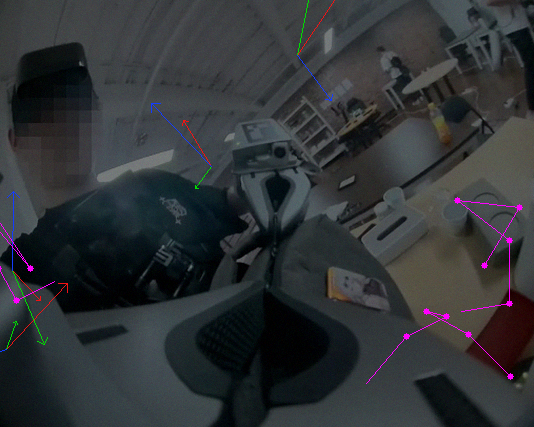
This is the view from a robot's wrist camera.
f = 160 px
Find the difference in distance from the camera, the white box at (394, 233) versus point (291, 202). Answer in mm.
276 mm
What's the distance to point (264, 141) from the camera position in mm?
230 mm
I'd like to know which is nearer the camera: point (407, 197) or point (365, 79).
Point (407, 197)
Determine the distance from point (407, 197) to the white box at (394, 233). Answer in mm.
330 mm
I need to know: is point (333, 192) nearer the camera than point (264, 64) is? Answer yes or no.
Yes
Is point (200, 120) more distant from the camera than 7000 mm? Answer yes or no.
No
